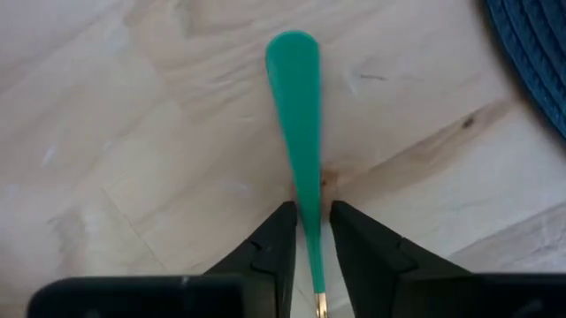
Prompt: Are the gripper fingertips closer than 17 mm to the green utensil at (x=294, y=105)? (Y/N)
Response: N

